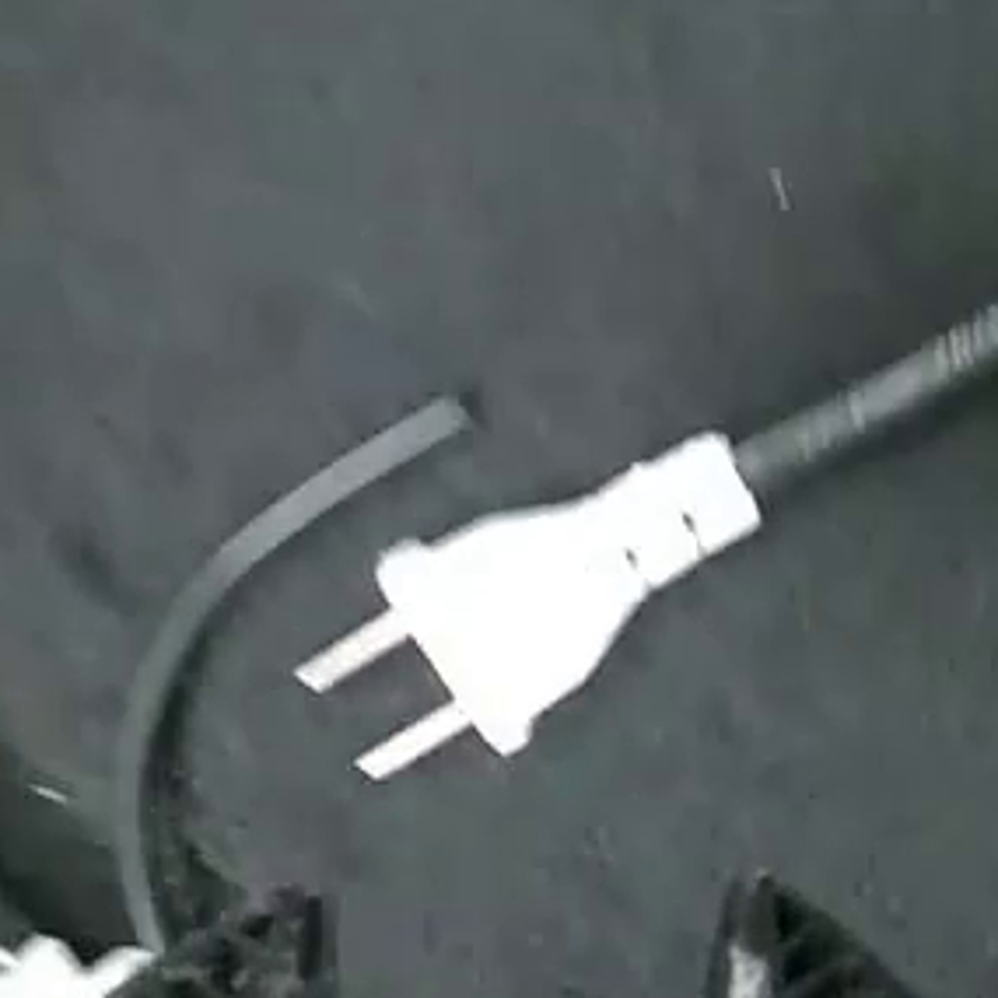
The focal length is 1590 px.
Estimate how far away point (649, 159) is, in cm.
16.8
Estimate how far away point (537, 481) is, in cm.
17.9
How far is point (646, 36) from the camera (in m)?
0.164
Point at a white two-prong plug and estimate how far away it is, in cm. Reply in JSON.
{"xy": [530, 621], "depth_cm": 17.5}
